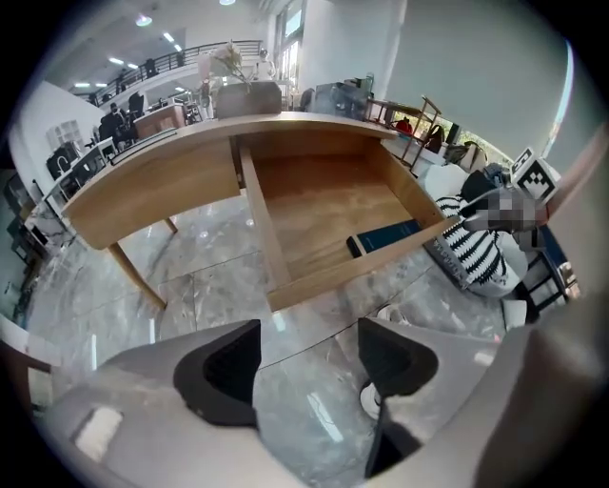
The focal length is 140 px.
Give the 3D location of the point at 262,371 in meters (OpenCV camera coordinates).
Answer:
(-0.122, 0.336, 0.305)

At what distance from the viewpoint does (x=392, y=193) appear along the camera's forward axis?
1.012 ft

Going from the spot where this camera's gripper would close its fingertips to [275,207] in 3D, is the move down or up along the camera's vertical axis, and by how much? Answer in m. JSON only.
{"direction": "up", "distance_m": 0.119}

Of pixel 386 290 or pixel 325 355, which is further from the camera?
pixel 386 290

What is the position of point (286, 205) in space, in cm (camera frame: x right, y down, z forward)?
(-3.5, -7.0, 23.5)

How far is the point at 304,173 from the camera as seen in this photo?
27.8 cm

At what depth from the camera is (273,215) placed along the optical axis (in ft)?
0.726

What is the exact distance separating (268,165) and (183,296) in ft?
1.725

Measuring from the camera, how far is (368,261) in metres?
0.133

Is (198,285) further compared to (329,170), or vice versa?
(198,285)

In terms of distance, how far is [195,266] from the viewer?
48.8 centimetres

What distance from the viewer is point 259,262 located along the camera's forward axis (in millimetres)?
527

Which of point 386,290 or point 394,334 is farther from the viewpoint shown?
point 386,290

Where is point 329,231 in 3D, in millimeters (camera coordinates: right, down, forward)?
(36, -25, 226)

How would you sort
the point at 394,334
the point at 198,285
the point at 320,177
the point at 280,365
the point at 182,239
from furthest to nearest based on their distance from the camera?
the point at 182,239 → the point at 198,285 → the point at 280,365 → the point at 320,177 → the point at 394,334

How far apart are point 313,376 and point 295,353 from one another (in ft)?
0.272

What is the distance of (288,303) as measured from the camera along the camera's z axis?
0.107 metres

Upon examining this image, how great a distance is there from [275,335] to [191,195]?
40.2 cm

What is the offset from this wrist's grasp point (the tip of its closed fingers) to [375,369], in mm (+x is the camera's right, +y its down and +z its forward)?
(40, 34, -32)

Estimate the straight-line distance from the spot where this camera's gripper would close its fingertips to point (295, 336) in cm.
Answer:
33.8

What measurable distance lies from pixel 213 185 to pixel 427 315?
0.762 m

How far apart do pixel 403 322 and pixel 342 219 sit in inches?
14.80

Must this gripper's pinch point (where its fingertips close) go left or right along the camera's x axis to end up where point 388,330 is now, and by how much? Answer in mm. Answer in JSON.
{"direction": "right", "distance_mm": 45}

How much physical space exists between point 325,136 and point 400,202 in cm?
23.3

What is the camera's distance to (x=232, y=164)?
211 millimetres

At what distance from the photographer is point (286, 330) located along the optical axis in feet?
1.258

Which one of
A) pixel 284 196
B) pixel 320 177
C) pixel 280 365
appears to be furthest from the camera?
pixel 280 365
